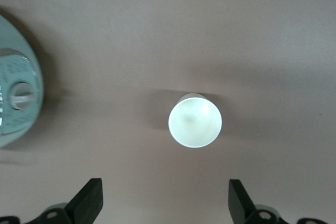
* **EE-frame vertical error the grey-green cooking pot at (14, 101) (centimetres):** 6.1 up
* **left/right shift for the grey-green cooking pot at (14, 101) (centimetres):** 21.5 to the left
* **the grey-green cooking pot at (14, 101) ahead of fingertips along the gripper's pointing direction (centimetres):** 13.2
